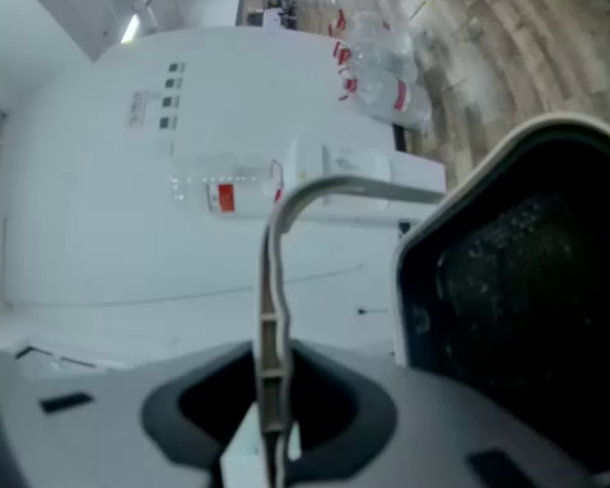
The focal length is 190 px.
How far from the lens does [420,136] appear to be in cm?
101.0

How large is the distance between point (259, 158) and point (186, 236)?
0.497m

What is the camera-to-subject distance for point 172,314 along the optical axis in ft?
2.560

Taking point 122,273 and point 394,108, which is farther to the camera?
point 394,108

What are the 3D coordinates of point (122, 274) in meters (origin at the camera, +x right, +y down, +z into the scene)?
(-0.906, 0.153, 0.696)

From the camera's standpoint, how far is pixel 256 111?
2.829 feet

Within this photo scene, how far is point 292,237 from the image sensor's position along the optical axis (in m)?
0.941

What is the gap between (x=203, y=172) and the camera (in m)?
0.587

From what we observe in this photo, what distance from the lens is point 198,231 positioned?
810mm

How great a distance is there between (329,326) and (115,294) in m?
1.176

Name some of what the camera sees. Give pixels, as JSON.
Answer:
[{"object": "thin handle strip", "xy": [273, 347]}]

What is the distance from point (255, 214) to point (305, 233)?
262 mm

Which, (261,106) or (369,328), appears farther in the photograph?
(369,328)

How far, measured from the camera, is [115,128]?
63.7 centimetres

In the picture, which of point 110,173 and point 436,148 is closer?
point 110,173

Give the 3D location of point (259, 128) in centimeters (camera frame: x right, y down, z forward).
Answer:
(-21.3, -59.0, 87.0)

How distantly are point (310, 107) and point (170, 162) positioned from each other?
2.603ft

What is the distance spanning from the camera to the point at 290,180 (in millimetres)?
687
